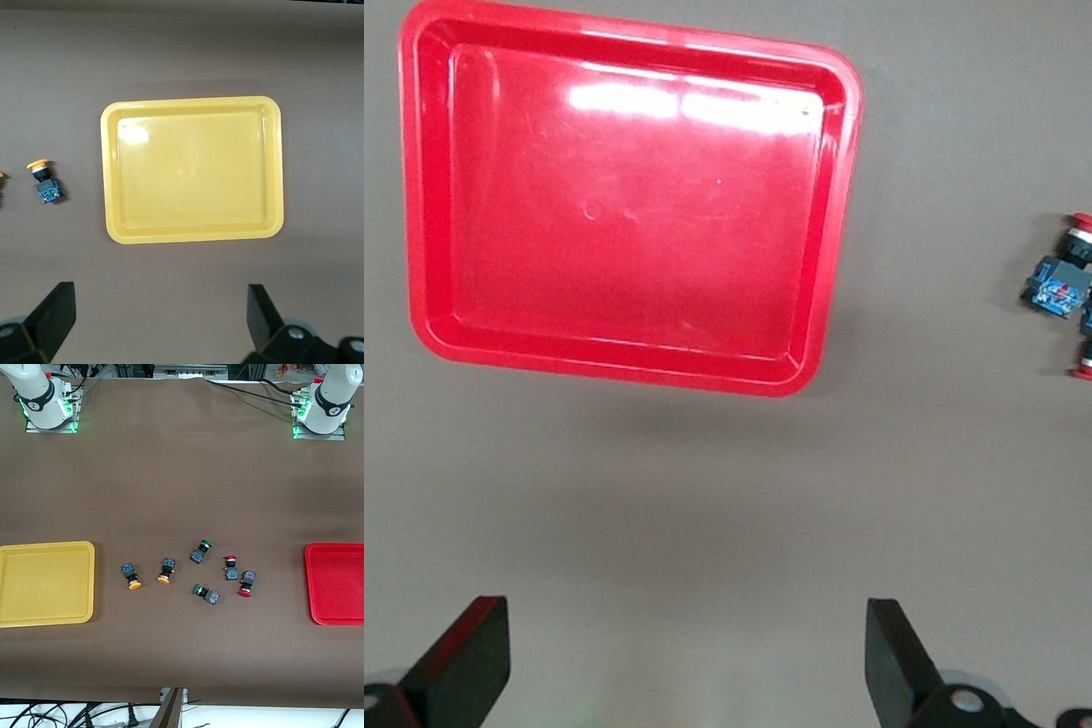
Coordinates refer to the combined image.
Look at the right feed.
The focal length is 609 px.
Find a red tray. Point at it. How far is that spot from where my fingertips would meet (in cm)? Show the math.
Where the fingertips would meet: at (689, 612), depth ≈ 16.4 cm
Red tray: at (631, 206), depth ≈ 48.4 cm
Forward = object depth - fingertip depth = 48.4 - 16.4 = 32.0 cm
Right of the fingertips ≈ -6.7 cm
Down from the fingertips ≈ -20.3 cm
Distance = √(forward² + right² + down²) = √(32.0² + (-6.7)² + (-20.3)²) = 38.5 cm
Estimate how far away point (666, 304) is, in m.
0.508
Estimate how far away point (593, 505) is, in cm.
56.6
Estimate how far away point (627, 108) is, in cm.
46.2
